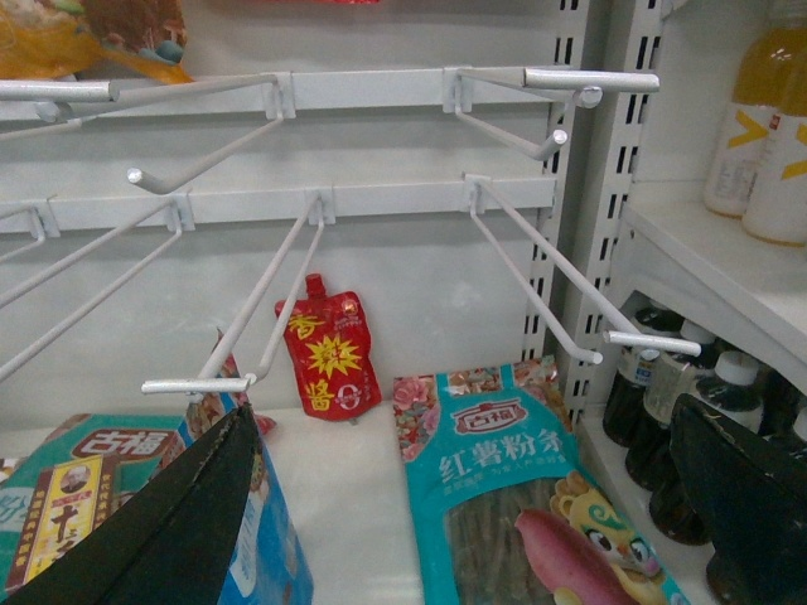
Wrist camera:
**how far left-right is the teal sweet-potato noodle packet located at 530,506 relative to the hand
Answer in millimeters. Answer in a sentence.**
I need to move sideways to line up with the teal sweet-potato noodle packet located at 530,506, and the move is 90 millimeters to the right.

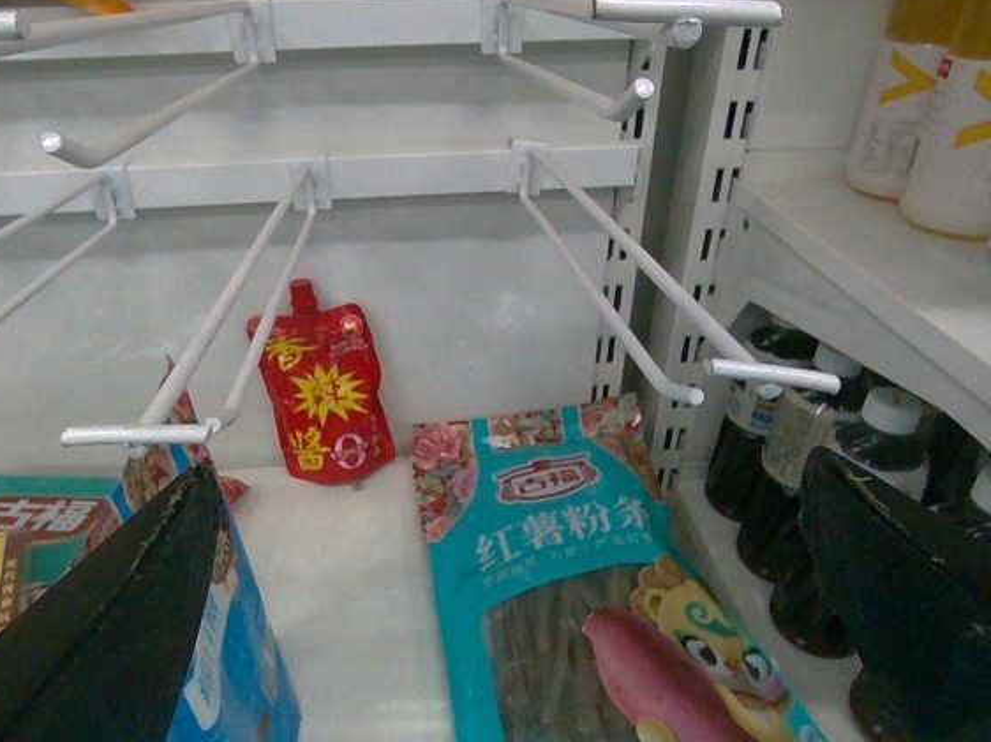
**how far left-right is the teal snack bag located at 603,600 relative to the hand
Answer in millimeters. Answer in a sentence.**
I need to move sideways to line up with the teal snack bag located at 603,600, and the move is 91 millimeters to the right.

